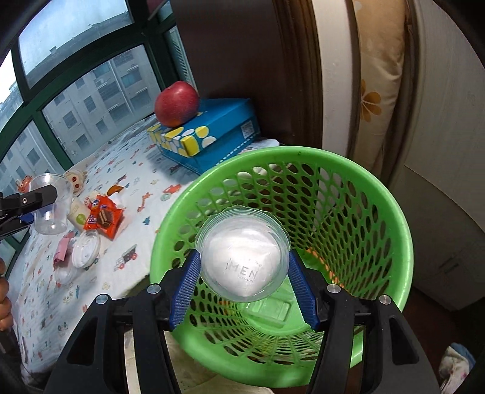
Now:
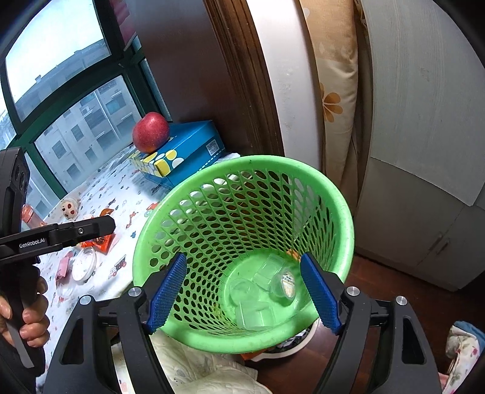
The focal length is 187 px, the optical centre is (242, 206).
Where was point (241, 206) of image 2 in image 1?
[276, 200]
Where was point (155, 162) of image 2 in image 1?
[181, 138]
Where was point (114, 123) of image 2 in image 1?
[128, 96]
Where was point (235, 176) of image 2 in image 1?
[277, 167]
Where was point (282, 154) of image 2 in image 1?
[320, 147]
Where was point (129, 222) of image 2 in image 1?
[141, 204]
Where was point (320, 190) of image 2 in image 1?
[377, 199]
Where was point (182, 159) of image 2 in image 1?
[214, 138]
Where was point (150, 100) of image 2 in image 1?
[172, 73]
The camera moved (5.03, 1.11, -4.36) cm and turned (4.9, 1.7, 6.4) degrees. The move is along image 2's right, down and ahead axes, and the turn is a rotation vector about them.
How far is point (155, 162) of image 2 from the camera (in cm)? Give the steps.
Match in image 1: (181, 138)
Lens distortion: too large to triangulate
Depth ≈ 31.1 cm
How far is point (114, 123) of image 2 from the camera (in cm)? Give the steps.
Match in image 1: (128, 96)
Lens distortion: too large to triangulate
Depth ≈ 71.2 cm
